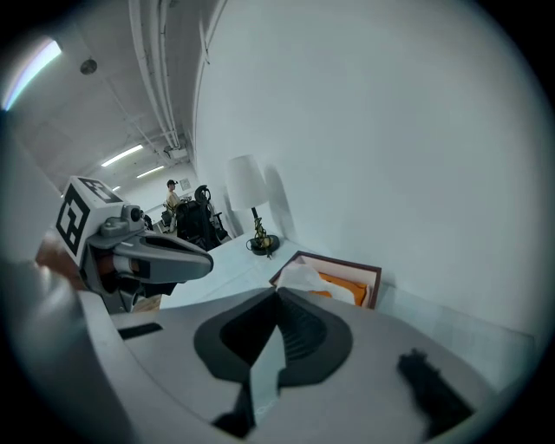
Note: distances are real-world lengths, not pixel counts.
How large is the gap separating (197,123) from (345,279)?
87.96 inches

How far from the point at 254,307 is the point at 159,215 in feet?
22.97

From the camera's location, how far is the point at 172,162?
416.4 centimetres

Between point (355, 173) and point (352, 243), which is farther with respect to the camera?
point (352, 243)

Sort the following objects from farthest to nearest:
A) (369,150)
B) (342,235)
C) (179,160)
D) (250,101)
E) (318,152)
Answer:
(179,160) → (250,101) → (342,235) → (318,152) → (369,150)

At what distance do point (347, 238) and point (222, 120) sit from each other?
3.157ft

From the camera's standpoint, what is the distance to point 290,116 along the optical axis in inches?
12.25

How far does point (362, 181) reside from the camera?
243 mm

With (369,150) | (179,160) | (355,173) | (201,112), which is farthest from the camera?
(179,160)

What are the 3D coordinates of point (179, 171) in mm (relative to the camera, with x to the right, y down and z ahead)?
(-4294, -2189, 4653)

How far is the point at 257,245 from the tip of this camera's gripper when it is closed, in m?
0.46

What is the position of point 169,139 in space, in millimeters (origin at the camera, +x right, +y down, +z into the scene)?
(-2705, -2056, 2362)

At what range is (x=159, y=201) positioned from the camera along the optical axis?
4449mm

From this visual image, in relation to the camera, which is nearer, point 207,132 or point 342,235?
point 342,235

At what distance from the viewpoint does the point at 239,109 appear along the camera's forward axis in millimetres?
488

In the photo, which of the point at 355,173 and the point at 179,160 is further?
the point at 179,160

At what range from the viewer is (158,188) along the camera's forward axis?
14.160ft

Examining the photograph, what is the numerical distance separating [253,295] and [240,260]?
1.587 feet

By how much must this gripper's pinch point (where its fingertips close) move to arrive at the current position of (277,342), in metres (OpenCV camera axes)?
(0.006, 0.200, 0.109)

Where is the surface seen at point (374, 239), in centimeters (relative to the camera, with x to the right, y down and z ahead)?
(22.4, 4.2, 26.6)

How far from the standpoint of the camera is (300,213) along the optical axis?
1.510 ft

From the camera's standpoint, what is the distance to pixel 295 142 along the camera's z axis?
0.34m

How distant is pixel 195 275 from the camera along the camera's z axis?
120mm

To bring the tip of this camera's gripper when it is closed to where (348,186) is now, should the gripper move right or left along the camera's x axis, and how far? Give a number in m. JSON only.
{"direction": "right", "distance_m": 0.167}

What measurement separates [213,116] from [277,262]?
112.5 cm

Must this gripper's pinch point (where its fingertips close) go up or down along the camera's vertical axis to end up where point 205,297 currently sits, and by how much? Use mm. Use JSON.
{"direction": "down", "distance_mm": 205}

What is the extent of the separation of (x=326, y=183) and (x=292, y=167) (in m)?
0.13
